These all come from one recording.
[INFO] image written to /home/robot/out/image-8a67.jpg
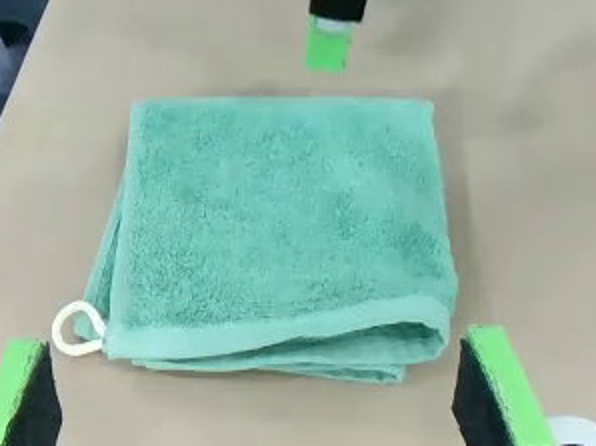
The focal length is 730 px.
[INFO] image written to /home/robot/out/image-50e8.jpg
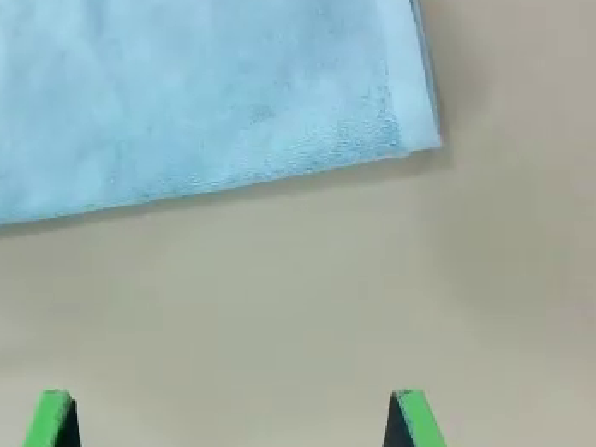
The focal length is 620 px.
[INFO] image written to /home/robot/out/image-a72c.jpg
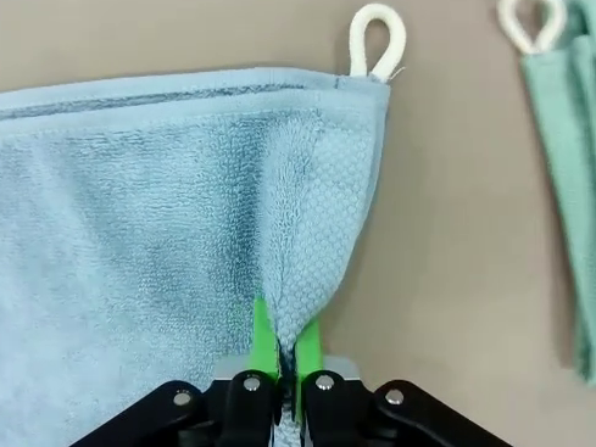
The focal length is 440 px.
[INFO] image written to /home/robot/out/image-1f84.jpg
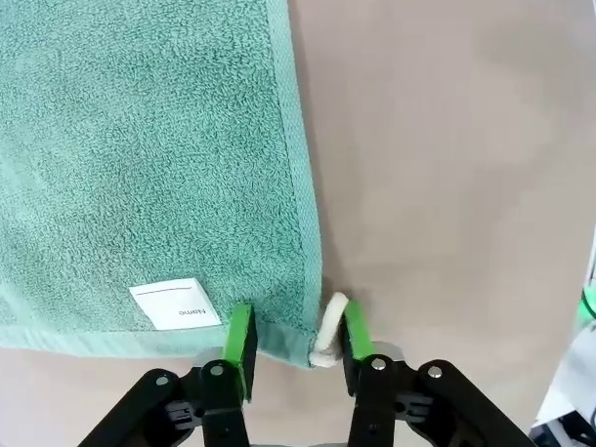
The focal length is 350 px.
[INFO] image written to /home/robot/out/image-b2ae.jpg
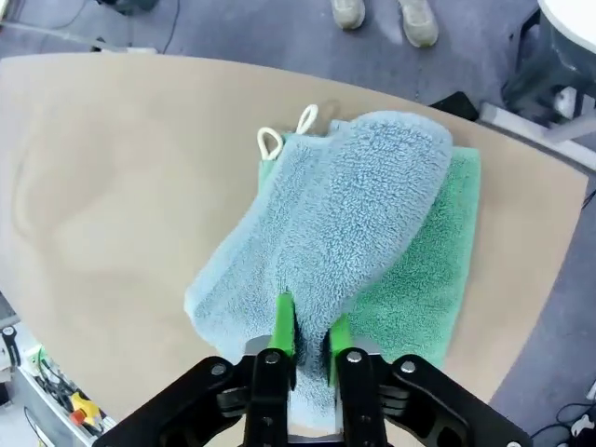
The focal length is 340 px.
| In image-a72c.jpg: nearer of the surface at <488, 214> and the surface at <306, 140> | the surface at <306, 140> |
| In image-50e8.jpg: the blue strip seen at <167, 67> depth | 35.3 cm |
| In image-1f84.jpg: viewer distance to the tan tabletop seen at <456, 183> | 13.6 cm |
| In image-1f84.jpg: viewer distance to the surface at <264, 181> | 13.4 cm |
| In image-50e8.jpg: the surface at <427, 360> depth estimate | 34.8 cm |
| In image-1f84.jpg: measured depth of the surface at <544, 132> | 12.8 cm |
